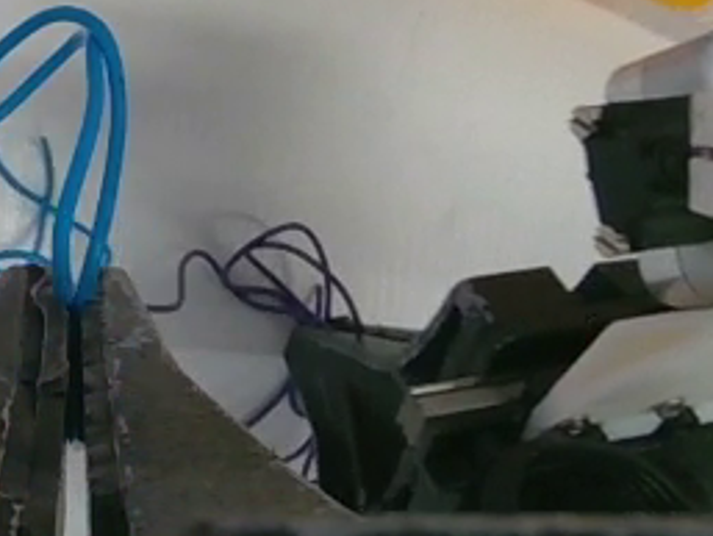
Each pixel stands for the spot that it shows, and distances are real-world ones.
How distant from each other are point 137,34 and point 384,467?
0.427 ft

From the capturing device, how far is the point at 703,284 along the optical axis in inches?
8.26

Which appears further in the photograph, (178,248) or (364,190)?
(364,190)

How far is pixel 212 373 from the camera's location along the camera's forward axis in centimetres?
33.9

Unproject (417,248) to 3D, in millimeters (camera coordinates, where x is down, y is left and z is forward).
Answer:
(-6, -16, 371)

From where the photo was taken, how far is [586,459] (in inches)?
9.42

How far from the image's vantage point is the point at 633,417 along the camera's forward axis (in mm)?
241

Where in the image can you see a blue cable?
(112, 120)

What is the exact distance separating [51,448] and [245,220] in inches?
9.95

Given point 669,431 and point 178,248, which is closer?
point 669,431

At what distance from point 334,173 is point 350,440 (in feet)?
0.273

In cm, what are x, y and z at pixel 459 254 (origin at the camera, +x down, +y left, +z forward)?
(-0.4, -2.9, 37.9)

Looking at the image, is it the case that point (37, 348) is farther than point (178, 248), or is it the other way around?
point (178, 248)

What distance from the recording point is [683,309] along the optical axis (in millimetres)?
216

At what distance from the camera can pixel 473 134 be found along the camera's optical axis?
37.9 centimetres

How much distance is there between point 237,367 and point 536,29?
14.4cm

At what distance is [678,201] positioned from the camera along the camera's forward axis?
0.666 feet

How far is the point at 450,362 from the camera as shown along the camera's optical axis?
0.808 feet
